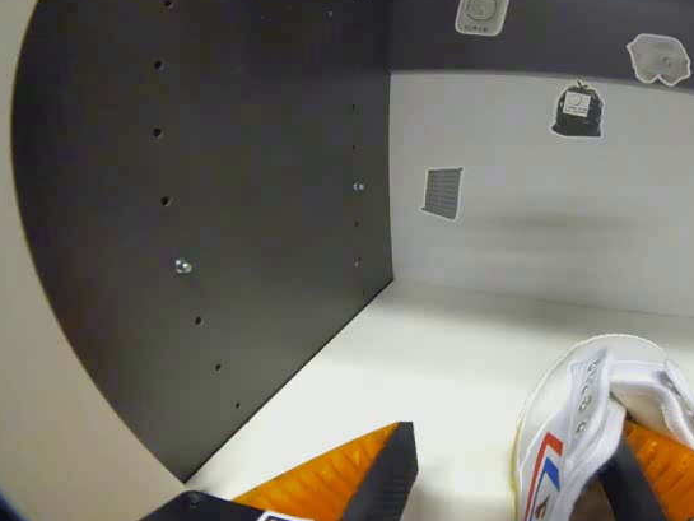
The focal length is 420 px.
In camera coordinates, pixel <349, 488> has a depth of 10.2 cm.
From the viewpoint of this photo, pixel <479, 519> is 14.4 cm away.
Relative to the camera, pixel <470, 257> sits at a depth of 35.7 cm.
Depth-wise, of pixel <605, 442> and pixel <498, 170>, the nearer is pixel <605, 442>.
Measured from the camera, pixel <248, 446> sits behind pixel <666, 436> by 11.3 cm.
